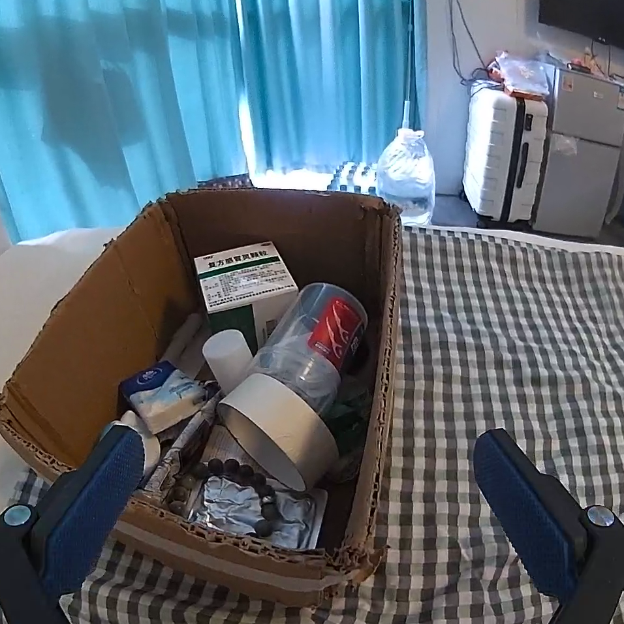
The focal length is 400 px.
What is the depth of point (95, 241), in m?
0.579
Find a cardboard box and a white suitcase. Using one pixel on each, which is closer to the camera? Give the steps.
Cardboard box: at (249, 288), depth ≈ 32.0 cm
White suitcase: at (506, 126), depth ≈ 137.8 cm
Comparison: 32.0 < 137.8
Answer: cardboard box
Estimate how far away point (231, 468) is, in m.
0.270
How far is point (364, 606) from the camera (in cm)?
22.3
